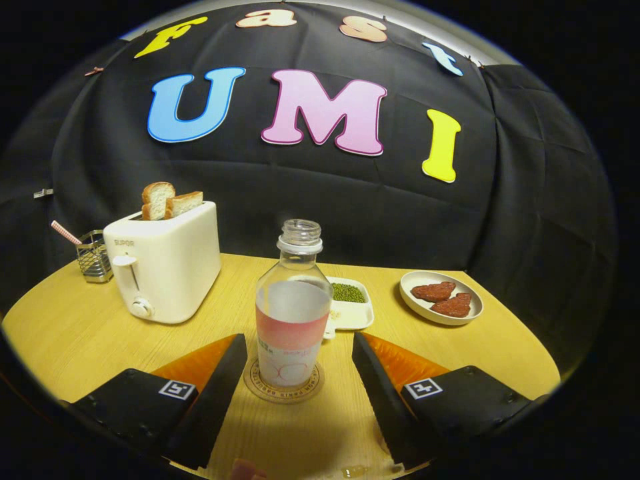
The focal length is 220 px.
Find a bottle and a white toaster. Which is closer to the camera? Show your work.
Bottle: pixel (294, 291), depth ≈ 13.3 cm
White toaster: pixel (163, 251), depth ≈ 21.5 cm
Comparison: 13.3 < 21.5
Closer: bottle
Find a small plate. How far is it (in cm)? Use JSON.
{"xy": [421, 277], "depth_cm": 46.2}
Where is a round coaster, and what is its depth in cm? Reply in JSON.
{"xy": [276, 394], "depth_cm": 18.0}
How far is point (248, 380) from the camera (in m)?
0.194
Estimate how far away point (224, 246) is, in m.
0.606
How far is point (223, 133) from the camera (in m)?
0.475
